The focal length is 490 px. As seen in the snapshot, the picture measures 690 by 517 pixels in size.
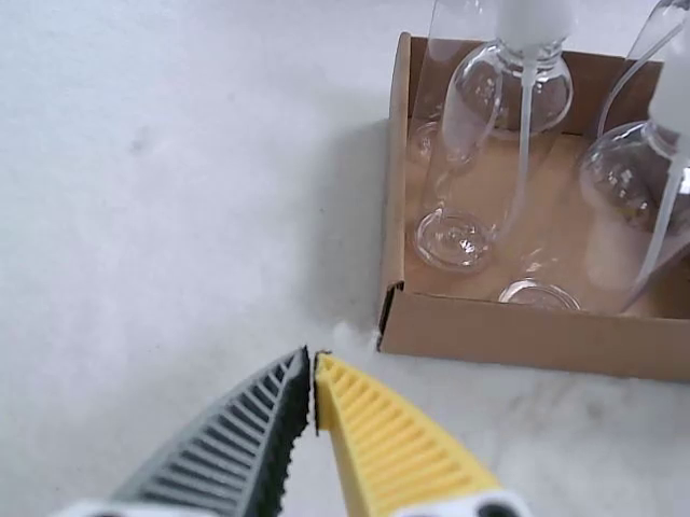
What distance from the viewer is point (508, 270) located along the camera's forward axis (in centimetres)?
28.9

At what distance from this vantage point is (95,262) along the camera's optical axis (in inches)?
10.69

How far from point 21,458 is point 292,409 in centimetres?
17.7

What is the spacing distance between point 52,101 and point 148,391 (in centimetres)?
23.5

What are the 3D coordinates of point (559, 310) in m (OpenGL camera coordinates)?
(0.090, -0.022, -0.210)

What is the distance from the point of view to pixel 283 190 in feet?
1.005

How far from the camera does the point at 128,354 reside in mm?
245

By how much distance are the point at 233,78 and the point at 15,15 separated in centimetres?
21.2

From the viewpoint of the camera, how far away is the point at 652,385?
247mm

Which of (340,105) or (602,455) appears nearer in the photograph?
(602,455)

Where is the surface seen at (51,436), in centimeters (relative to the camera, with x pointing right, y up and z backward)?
(-13.6, -8.1, -22.3)

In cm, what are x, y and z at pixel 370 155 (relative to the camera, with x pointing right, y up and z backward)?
(1.5, 6.9, -32.4)

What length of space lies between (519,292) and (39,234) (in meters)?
0.277

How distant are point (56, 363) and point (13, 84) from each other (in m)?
0.234

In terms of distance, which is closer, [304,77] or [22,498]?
[22,498]

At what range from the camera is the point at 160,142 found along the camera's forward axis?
1.062 feet

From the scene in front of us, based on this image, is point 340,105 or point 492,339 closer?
point 492,339

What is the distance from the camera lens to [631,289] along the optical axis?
0.248 meters

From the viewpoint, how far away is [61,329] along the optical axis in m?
0.251

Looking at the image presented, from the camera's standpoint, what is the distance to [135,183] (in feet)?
0.996

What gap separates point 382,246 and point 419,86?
4.27 inches
